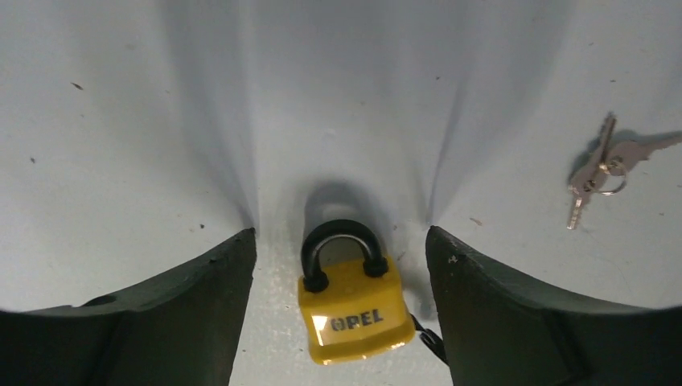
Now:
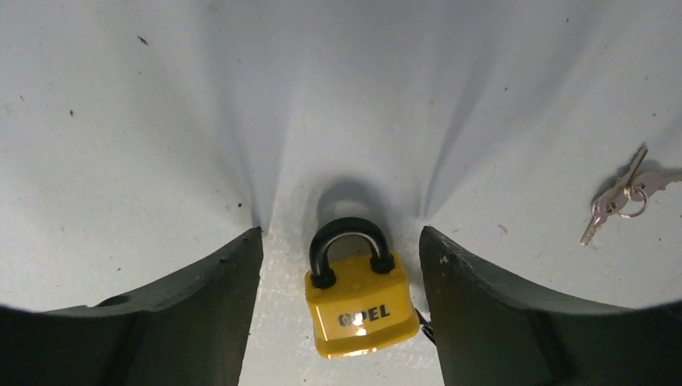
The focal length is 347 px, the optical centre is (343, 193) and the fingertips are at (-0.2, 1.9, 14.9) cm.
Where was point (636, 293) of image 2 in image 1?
[652, 276]
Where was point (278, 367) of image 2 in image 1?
[280, 382]
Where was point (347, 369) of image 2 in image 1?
[350, 379]
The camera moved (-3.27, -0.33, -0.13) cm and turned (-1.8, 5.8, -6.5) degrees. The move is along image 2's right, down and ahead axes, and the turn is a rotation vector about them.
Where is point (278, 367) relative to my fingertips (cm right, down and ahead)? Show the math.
In image 1: (280, 382)
Lens distortion: small
Corrected for the turn = (280, 382) rotated by (1.8, -5.8, 6.5) degrees = (223, 363)
Disparity in x = 223 - 278 = -55 px
Pixels from centre = 223 - 343 = -120 px
Depth = (focal length * move right - pixels from centre * move ahead) / disparity = (347 * (-3.27) - (-120) * (-0.13)) / (-55) = (-1134.69 - 15.6) / (-55) = -1150.29 / (-55) = 20.9 cm
Right of the camera = (x - centre x) * depth / focal length = (278 - 343) * 20.9 / 347 = -3.9 cm
Down from the camera = (y - centre y) * depth / focal length = (367 - 193) * 20.9 / 347 = 10.5 cm
From the fingertips = (right, down, depth) - fingertips = (-3.9, 10.5, 20.9) - (-0.2, 1.9, 14.9) = (-3.7, 8.6, 6.0) cm
Between the fingers? no
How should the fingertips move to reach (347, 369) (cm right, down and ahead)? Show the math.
In image 1: (350, 379)
Lens distortion: small
Corrected for the turn = (350, 379) rotated by (1.8, -5.8, 6.5) degrees = (295, 364)
Disparity in x = 295 - 347 = -52 px
Pixels from centre = 295 - 343 = -48 px
Depth = (focal length * move right - pixels from centre * move ahead) / disparity = (347 * (-3.27) - (-48) * (-0.13)) / (-52) = (-1134.69 - 6.24) / (-52) = -1140.93 / (-52) = 21.9 cm
Right of the camera = (x - centre x) * depth / focal length = (347 - 343) * 21.9 / 347 = 0.3 cm
Down from the camera = (y - centre y) * depth / focal length = (369 - 193) * 21.9 / 347 = 11.1 cm
From the fingertips = (right, down, depth) - fingertips = (0.3, 11.1, 21.9) - (-0.2, 1.9, 14.9) = (0.5, 9.2, 7.0) cm
Between the fingers? no
